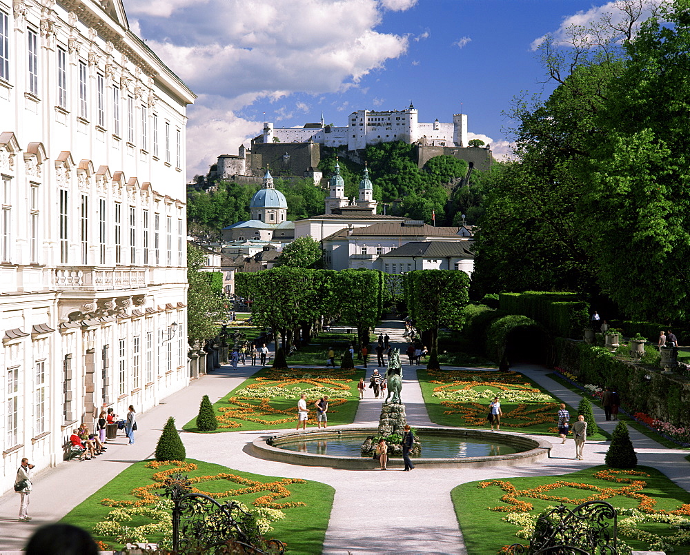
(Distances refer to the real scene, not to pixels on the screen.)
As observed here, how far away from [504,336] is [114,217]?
29.6 m

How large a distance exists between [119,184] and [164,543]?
18.6 metres

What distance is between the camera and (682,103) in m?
33.0

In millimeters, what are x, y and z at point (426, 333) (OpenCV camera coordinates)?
(6371, 4392, 63750)

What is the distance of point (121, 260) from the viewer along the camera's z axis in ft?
103

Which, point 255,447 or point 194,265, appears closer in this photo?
point 255,447

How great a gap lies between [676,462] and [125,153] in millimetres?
22769

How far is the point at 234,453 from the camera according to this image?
84.7 feet

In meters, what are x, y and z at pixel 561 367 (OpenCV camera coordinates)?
(13.15, 5.49, 49.31)

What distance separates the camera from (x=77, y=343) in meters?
26.0

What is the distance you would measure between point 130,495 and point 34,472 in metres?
3.88

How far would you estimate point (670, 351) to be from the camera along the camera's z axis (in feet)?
101

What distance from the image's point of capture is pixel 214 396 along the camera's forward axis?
39.8m

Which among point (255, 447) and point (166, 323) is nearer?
point (255, 447)

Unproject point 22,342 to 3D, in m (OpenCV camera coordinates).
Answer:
(-8.35, 1.68, 21.00)

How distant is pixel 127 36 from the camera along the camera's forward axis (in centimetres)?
3109

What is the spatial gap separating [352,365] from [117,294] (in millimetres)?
25454

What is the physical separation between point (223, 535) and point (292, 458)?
11580 millimetres

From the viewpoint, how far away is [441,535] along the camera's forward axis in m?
16.6

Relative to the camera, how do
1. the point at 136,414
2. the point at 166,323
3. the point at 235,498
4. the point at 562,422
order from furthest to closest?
the point at 166,323 > the point at 136,414 > the point at 562,422 > the point at 235,498

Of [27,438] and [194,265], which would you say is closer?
[27,438]

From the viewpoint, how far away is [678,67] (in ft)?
109

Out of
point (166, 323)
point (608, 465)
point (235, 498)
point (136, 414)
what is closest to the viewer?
point (235, 498)
